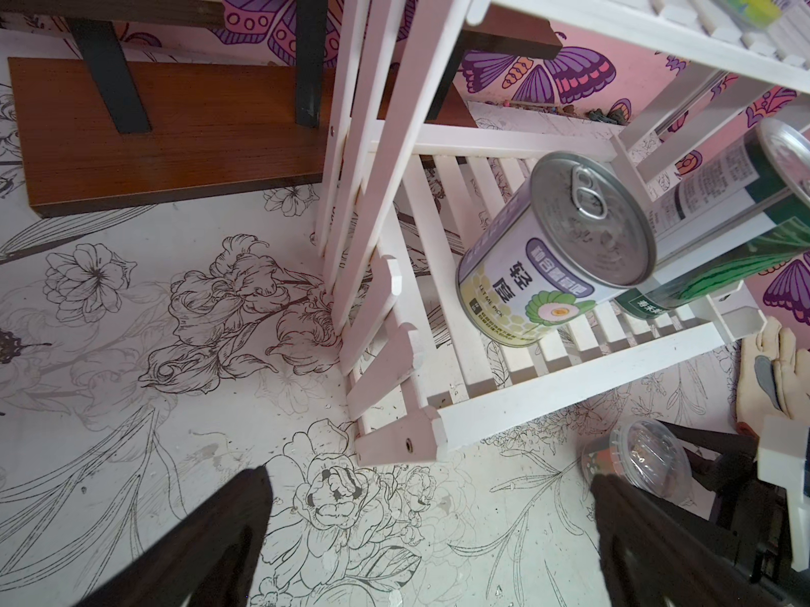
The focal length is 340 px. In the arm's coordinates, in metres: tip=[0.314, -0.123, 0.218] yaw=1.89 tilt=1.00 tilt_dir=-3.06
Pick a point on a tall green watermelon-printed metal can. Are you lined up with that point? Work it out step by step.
Tall green watermelon-printed metal can: pixel (766, 203)
Going straight down, the gripper lands at: (340, 492)
Error right in the picture ~ 0.178 m
Error up in the picture ~ 0.125 m
Picture right, in the arm's axes = (cos(yaw), sin(yaw)) = (cos(1.89), sin(1.89)) = (-0.314, 0.949)
Picture up, in the arm's axes = (-sin(yaw), cos(yaw)) = (-0.949, -0.314)
Move = error right * picture right + error up * picture up = 0.178 * (-0.314, 0.949) + 0.125 * (-0.949, -0.314) = (-0.175, 0.130) m
New position = tip + move = (0.314, -0.123) + (-0.175, 0.130) = (0.139, 0.007) m
Length of the move = sqrt((-0.175)**2 + 0.130**2) = 0.218 m
Lined up (within 0.02 m)? 0.218 >= 0.02, so no
